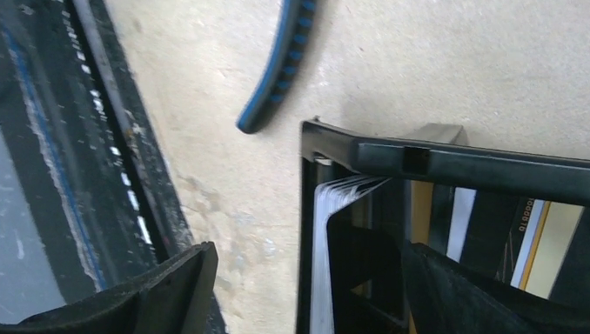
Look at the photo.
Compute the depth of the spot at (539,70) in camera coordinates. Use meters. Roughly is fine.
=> Approximately 0.15 meters
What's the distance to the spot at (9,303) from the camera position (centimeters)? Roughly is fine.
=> Approximately 35 centimeters
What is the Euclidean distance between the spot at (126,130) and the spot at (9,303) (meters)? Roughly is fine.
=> Approximately 0.22 meters
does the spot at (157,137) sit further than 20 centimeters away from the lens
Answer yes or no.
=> Yes
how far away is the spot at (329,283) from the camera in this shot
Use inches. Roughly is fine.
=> Approximately 5 inches
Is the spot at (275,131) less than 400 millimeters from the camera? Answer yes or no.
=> Yes
